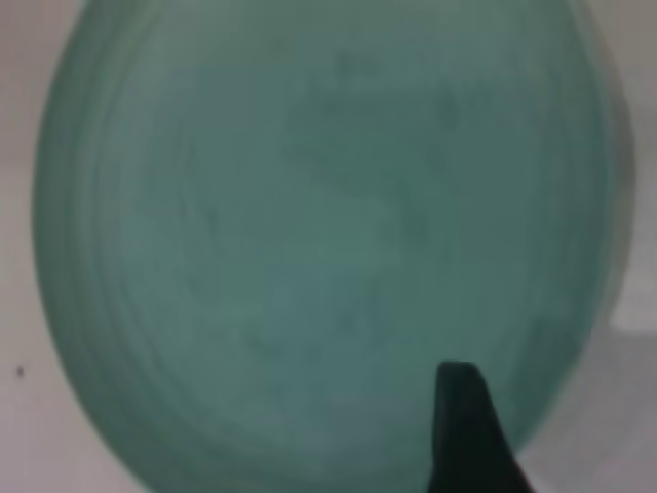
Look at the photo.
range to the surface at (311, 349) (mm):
200
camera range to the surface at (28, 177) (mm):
272
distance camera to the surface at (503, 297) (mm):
171
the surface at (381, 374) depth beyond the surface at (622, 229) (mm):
29
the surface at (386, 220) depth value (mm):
187
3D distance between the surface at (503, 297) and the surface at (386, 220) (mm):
41
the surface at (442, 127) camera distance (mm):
178
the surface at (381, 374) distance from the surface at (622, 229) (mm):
78
